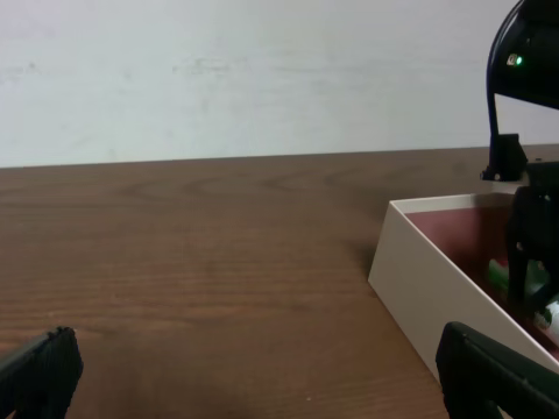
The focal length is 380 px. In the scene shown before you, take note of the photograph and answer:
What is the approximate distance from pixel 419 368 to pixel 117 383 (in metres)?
0.23

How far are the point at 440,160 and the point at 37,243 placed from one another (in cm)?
62.3

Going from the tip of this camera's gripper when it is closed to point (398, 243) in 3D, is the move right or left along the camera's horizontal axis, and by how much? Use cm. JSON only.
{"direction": "right", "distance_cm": 10.7}

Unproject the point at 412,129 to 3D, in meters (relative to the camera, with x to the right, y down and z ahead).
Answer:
(0.225, -0.136, 0.662)

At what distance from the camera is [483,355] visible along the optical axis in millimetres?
81

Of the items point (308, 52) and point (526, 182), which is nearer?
point (526, 182)

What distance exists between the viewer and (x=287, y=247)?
0.42 metres

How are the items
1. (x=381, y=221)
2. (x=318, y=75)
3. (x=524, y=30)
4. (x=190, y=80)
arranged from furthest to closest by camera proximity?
(x=318, y=75) > (x=190, y=80) > (x=381, y=221) > (x=524, y=30)

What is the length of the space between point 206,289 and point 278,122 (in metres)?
0.32

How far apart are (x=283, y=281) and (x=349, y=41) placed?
14.80 inches

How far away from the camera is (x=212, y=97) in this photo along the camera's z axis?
54.2 centimetres

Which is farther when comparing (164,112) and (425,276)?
(164,112)

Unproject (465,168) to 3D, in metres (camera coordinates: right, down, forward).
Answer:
(0.306, -0.069, 0.649)

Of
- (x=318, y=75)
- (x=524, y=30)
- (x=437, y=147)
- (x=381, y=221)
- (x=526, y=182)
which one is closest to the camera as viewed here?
(x=524, y=30)

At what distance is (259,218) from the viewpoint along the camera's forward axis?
1.520 feet

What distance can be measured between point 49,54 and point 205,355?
425 mm

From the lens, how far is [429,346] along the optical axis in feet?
0.97

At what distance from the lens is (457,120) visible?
67.6 cm

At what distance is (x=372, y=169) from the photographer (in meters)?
0.61

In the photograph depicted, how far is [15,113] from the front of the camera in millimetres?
481

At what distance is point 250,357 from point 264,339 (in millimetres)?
22

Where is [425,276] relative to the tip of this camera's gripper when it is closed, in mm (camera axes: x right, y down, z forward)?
(118, 17, 198)

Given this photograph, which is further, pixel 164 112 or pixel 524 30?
pixel 164 112

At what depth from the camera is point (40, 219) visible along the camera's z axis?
16.44 inches

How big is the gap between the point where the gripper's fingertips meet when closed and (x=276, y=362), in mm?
215

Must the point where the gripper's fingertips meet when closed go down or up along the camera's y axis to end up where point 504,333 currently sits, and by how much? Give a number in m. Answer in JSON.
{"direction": "down", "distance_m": 0.037}

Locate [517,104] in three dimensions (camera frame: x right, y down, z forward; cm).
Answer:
(41.1, -18.3, 68.4)
